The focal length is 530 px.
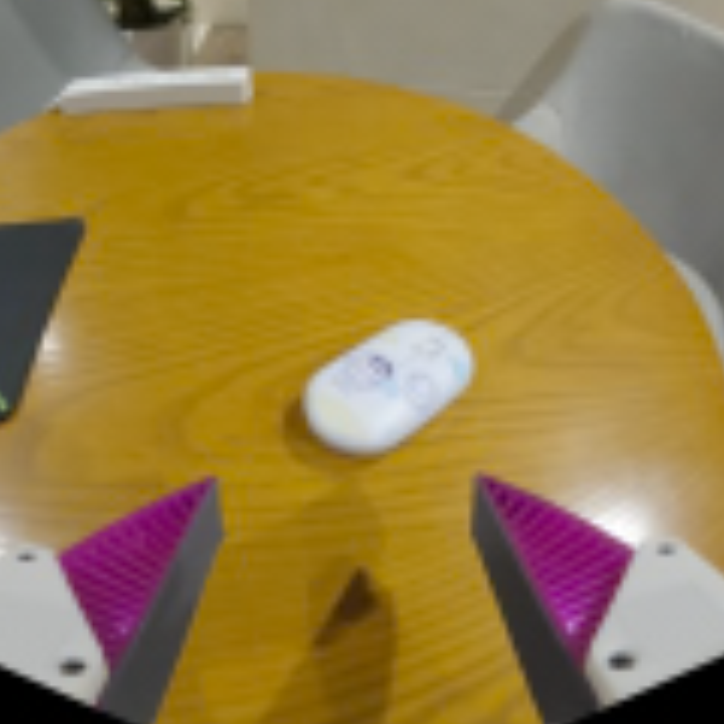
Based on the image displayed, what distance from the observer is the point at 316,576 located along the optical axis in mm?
239

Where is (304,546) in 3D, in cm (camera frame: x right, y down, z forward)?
(-2.7, 9.1, 24.8)

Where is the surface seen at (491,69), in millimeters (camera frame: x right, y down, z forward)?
(288, -623, 993)

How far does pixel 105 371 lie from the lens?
0.983 ft

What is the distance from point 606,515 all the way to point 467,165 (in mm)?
346

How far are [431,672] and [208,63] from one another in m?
3.203

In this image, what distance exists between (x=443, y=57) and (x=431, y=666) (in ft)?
3.562

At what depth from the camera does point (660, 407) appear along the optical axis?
0.307 meters

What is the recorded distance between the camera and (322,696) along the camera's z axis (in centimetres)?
20.2

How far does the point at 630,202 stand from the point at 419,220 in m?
0.775

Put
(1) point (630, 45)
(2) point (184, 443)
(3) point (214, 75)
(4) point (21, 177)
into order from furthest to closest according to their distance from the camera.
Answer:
(1) point (630, 45)
(3) point (214, 75)
(4) point (21, 177)
(2) point (184, 443)

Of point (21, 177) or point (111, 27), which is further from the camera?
point (111, 27)

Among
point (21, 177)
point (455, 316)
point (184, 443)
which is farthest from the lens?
point (21, 177)

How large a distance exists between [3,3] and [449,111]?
104.4 centimetres

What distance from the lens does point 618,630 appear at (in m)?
0.078

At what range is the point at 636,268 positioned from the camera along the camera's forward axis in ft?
1.290

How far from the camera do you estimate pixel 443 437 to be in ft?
0.954

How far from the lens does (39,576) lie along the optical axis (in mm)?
89

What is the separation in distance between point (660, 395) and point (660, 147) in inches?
32.39

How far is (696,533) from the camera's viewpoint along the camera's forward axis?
250 millimetres

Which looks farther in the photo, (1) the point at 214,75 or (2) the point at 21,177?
(1) the point at 214,75

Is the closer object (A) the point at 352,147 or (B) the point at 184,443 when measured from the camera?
(B) the point at 184,443

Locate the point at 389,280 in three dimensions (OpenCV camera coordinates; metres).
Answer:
(0.019, -0.056, 0.365)
